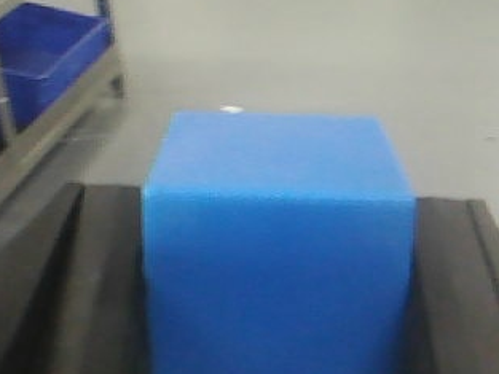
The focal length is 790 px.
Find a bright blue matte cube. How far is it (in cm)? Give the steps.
Pixel: (279, 217)
Edge pixels: (146, 268), (409, 273)
Span in pixels = √((409 - 146)² + (273 - 268)²) = 263 px
True span ≈ 3.3 cm
Distance = focal length × true span / span in pixels = 790 × 3.3 / 263 = 9.9 cm
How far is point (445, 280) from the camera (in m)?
0.095
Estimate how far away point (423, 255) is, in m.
0.099
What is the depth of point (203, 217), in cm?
9.7
